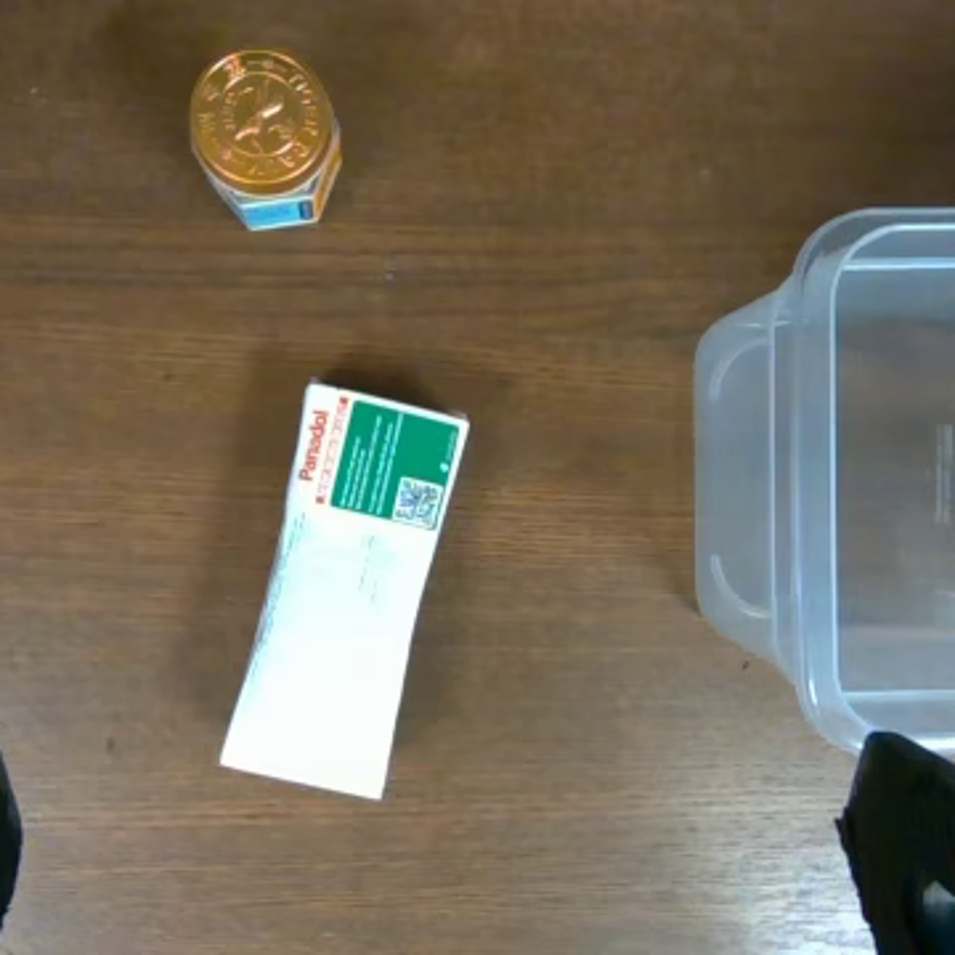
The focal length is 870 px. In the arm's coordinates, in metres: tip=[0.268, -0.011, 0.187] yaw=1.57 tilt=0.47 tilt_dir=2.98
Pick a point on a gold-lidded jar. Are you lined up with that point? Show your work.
Gold-lidded jar: at (263, 123)
Going straight down, the gripper lands at: (394, 592)
Gap right in the image ≈ -0.039 m
Gap up in the image ≈ 0.134 m
Image right, in the arm's axes = (cos(yaw), sin(yaw)) = (cos(1.57), sin(1.57)) = (0.001, 1.000)
Image up, in the arm's axes = (-sin(yaw), cos(yaw)) = (-1.000, 0.001)
Move = gap right × image right + gap up × image up = -0.039 × (0.001, 1.000) + 0.134 × (-1.000, 0.001) = (-0.134, -0.039) m
Target = tip + move = (0.268, -0.011) + (-0.134, -0.039) = (0.134, -0.050) m
Length of the move = √((-0.134)² + (-0.039)²) = 0.140 m
Lined up (within 0.02 m)? 0.140 ≥ 0.02, so no
